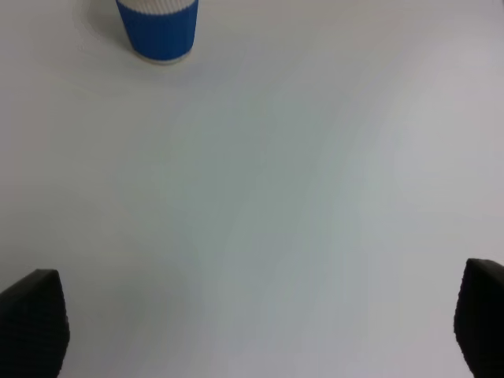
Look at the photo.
Can you see if the blue-sleeved white cup seen at x=160, y=27 is left of the fingertips? (Y/N)
=> Y
Report the depth value at the blue-sleeved white cup seen at x=160, y=27. A rough figure will do.
=> about 31 centimetres
